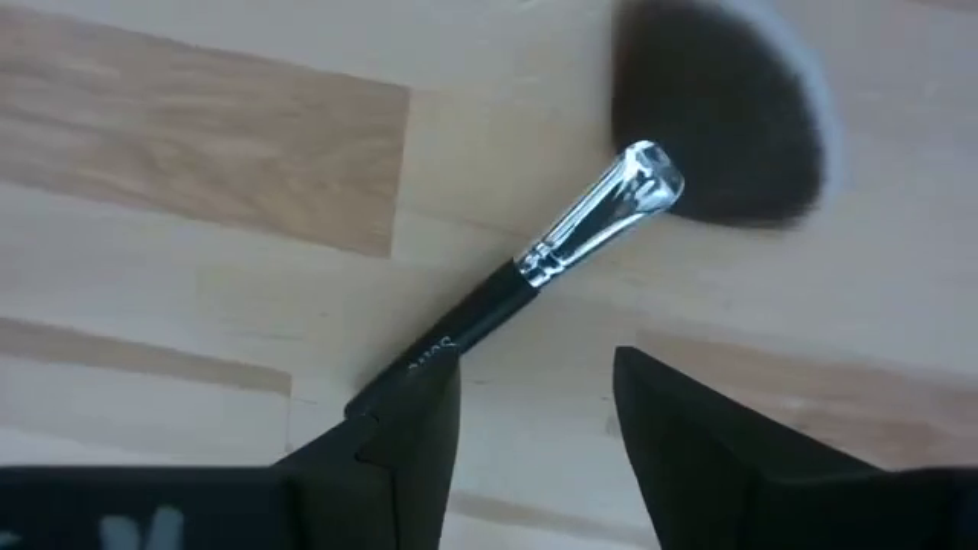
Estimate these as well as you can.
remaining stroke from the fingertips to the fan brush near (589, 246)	22 mm
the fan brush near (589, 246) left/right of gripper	right
